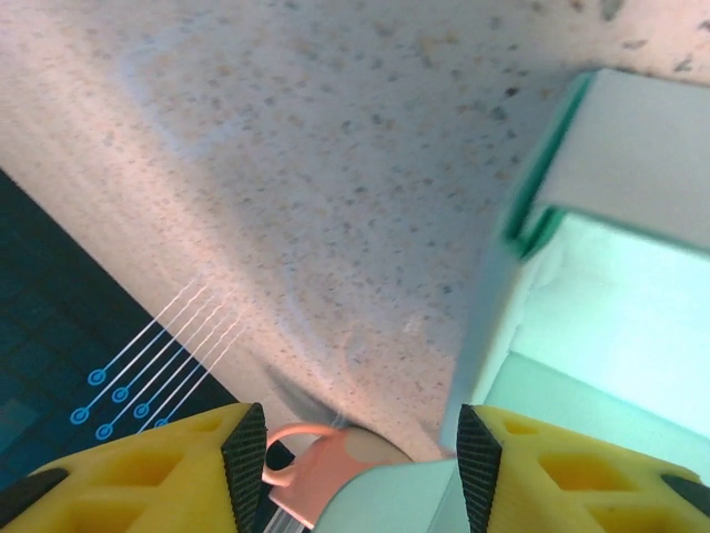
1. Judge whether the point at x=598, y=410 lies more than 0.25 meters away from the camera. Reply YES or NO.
NO
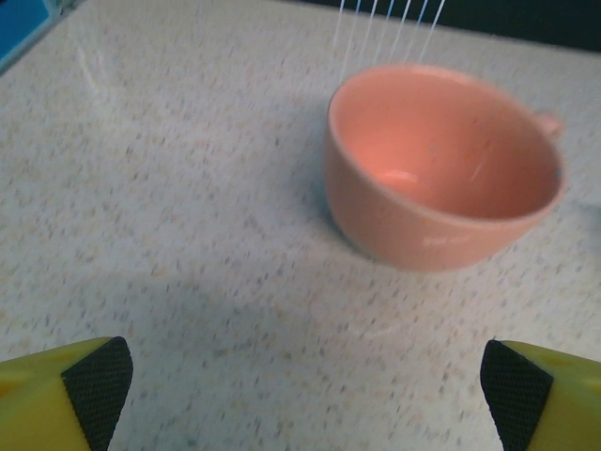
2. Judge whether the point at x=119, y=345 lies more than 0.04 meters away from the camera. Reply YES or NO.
YES
